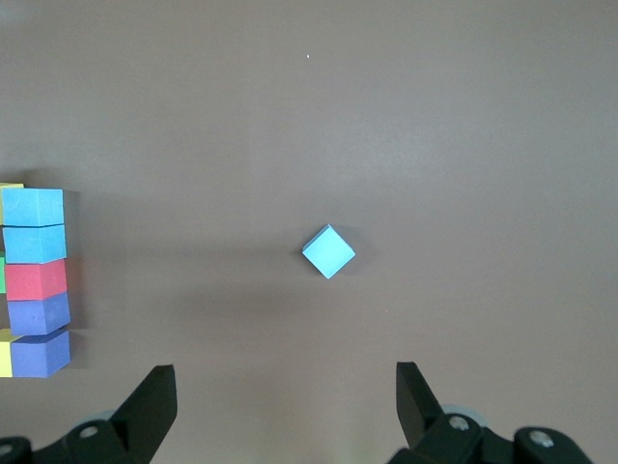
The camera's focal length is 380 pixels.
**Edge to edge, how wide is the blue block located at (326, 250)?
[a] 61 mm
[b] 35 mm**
[a] 61 mm

